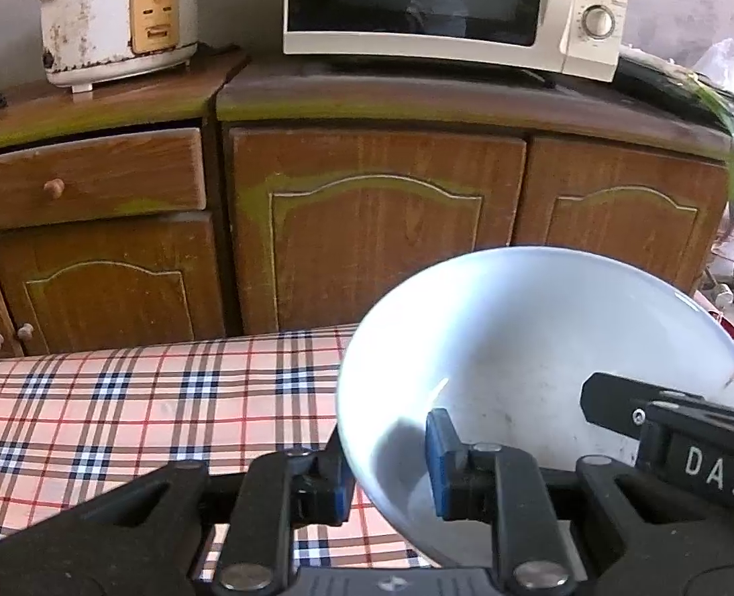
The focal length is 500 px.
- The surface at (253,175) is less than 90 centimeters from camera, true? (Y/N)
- Y.
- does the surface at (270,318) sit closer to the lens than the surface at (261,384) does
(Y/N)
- N.
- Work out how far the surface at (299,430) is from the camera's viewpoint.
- Roughly 44.8 centimeters.
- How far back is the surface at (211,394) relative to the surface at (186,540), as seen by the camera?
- Depth difference is 40.6 centimeters.
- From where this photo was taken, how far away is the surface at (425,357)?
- That's 16.9 centimeters.
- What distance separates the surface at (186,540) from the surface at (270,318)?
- That's roughly 62.8 centimeters.
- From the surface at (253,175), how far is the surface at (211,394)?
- About 26.0 centimeters, straight-line.
